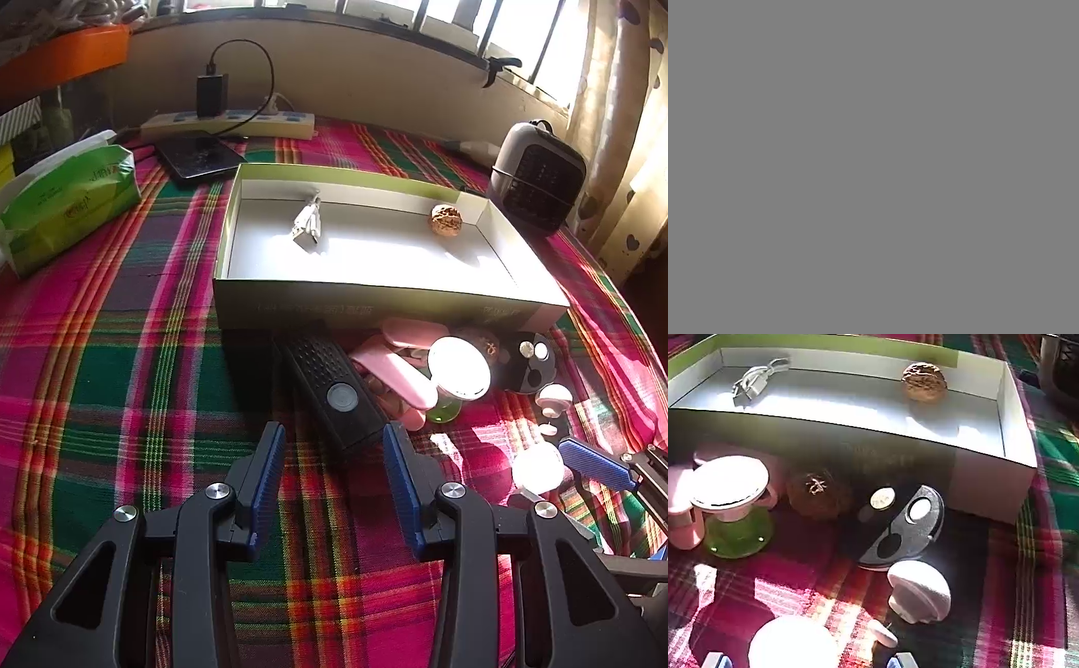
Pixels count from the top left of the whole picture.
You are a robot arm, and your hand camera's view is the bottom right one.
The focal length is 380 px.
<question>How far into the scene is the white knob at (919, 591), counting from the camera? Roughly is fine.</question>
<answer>Approximately 12 centimeters.</answer>
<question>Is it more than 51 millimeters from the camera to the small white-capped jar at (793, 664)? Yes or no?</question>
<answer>Yes</answer>
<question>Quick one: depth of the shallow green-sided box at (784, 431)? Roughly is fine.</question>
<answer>Close to 18 centimeters.</answer>
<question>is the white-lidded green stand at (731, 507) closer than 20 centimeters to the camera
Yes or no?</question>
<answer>Yes</answer>
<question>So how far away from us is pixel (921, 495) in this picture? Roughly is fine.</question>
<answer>Somewhere near 15 centimeters.</answer>
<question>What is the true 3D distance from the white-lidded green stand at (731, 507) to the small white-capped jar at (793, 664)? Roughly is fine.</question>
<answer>6 centimeters</answer>
